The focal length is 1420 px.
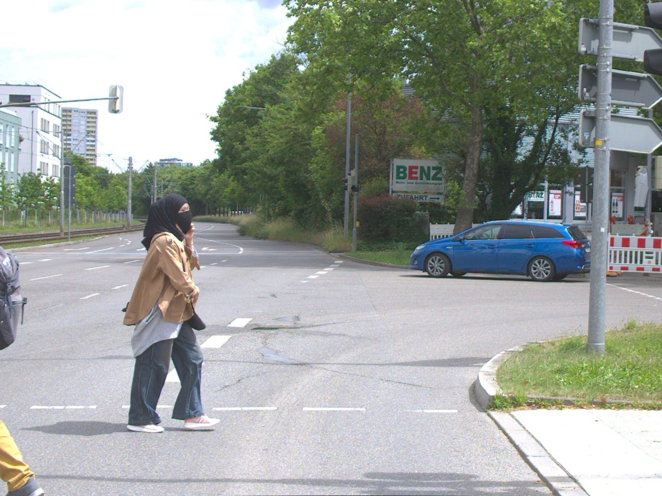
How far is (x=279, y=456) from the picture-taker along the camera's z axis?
29.9 ft

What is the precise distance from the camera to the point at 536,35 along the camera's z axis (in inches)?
1563

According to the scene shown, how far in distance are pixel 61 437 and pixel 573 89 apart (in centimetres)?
3519

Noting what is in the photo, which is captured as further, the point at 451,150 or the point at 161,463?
the point at 451,150

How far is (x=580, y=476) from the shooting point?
819cm

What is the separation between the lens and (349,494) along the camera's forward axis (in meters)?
8.09

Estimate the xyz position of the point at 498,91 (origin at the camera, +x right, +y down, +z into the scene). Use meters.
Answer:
(5.29, -4.93, 44.73)

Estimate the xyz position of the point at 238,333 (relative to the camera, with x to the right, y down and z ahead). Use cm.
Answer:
(-115, 106, 1767)

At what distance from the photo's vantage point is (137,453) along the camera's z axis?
9256 millimetres

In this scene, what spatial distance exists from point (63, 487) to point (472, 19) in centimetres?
3583

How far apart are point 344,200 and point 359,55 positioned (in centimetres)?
1192

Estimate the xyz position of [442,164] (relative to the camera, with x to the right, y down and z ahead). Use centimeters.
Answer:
(436, -324, 5512)

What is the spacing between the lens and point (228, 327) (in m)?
18.4

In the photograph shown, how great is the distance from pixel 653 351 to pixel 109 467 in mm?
7894

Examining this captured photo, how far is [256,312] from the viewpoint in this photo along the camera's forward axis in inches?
850

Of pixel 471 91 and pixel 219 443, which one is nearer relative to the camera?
pixel 219 443

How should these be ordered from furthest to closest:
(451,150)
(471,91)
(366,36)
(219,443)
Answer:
(451,150) → (471,91) → (366,36) → (219,443)

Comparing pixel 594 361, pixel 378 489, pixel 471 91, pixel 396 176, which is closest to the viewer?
pixel 378 489

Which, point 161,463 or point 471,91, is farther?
point 471,91

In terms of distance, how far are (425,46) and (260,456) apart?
3656 centimetres

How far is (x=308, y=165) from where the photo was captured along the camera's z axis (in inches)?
2745

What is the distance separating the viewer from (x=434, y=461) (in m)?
9.07

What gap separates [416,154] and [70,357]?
4422 centimetres
